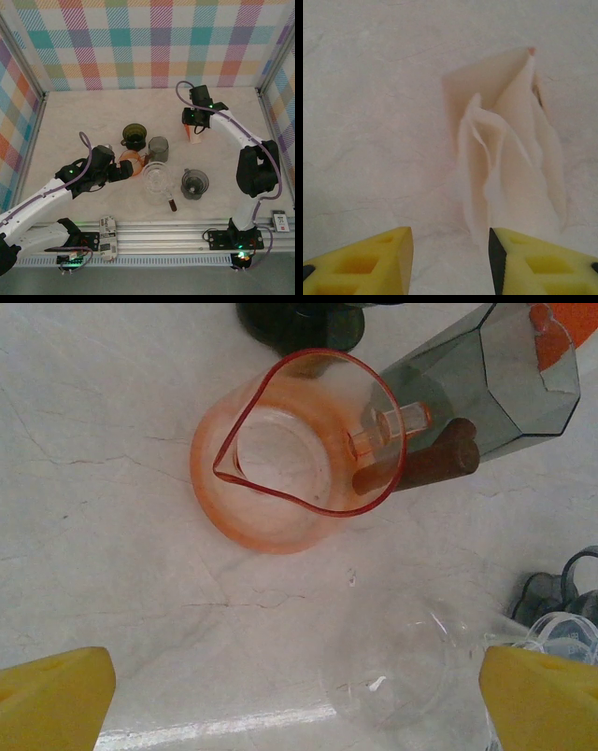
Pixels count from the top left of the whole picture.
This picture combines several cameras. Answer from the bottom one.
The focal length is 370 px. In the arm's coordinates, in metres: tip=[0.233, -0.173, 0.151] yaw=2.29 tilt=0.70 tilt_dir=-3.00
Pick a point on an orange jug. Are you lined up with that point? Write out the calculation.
Orange jug: pixel (280, 461)
Going straight down, the gripper lands at: (200, 614)
Error right in the picture ~ 0.049 m
Error up in the picture ~ 0.095 m
Picture right, in the arm's axes = (cos(yaw), sin(yaw)) = (cos(2.29), sin(2.29)) = (-0.659, 0.752)
Picture up, in the arm's axes = (-sin(yaw), cos(yaw)) = (-0.752, -0.659)
Move = error right * picture right + error up * picture up = 0.049 * (-0.659, 0.752) + 0.095 * (-0.752, -0.659) = (-0.104, -0.026) m
Goal = tip + move = (0.233, -0.173) + (-0.104, -0.026) = (0.129, -0.199) m
Length of the move = sqrt((-0.104)**2 + (-0.026)**2) = 0.107 m
Lined up (within 0.02 m)? 0.107 >= 0.02, so no
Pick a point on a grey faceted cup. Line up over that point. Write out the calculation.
Grey faceted cup: pixel (495, 387)
Going straight down, the gripper lands at: (200, 614)
Error right in the picture ~ 0.128 m
Error up in the picture ~ 0.118 m
Picture right, in the arm's axes = (cos(yaw), sin(yaw)) = (cos(2.29), sin(2.29)) = (-0.659, 0.752)
Picture up, in the arm's axes = (-sin(yaw), cos(yaw)) = (-0.752, -0.659)
Move = error right * picture right + error up * picture up = 0.128 * (-0.659, 0.752) + 0.118 * (-0.752, -0.659) = (-0.173, 0.018) m
Goal = tip + move = (0.233, -0.173) + (-0.173, 0.018) = (0.060, -0.155) m
Length of the move = sqrt((-0.173)**2 + 0.018**2) = 0.174 m
Lined up before moving (within 0.02 m)? 0.174 >= 0.02, so no
